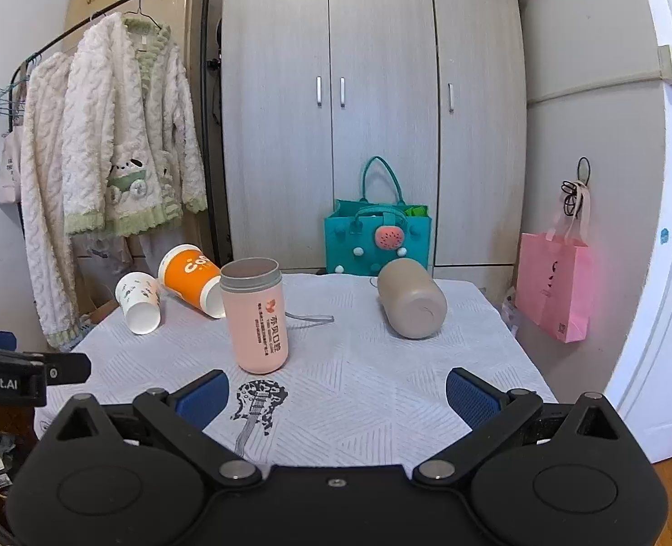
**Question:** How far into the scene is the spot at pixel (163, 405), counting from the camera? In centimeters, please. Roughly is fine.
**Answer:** roughly 7 centimeters

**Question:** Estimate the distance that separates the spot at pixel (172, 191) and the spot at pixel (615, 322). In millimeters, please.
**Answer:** roughly 1280 millimeters

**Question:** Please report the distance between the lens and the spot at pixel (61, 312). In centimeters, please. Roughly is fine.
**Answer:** roughly 77 centimeters

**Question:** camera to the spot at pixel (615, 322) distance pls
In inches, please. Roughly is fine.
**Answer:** roughly 24 inches

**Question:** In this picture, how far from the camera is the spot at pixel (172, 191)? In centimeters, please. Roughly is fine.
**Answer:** roughly 92 centimeters

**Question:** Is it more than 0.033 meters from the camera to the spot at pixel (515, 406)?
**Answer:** yes

